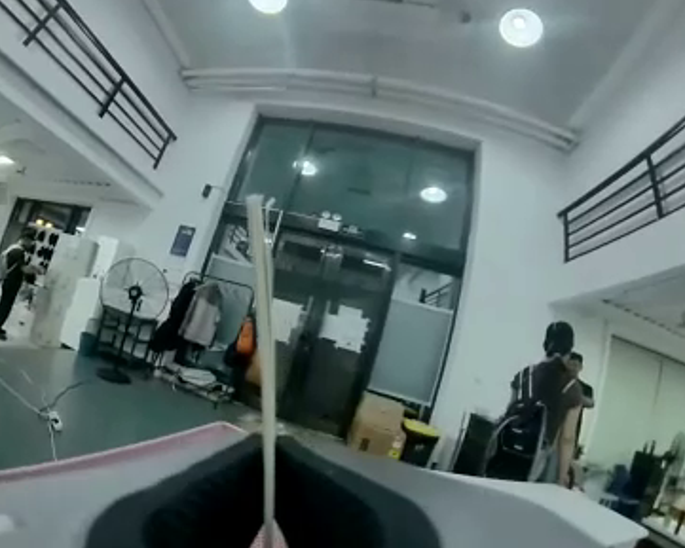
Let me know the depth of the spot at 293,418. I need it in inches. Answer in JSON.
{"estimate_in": 137.2}
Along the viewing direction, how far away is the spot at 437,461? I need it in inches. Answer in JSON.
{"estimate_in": 122.9}
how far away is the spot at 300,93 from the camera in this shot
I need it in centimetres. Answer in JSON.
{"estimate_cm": 429.0}
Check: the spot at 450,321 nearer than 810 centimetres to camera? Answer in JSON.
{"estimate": true}
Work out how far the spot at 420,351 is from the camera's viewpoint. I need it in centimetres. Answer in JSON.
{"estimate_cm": 372.8}
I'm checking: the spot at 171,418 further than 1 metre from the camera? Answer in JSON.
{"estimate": true}
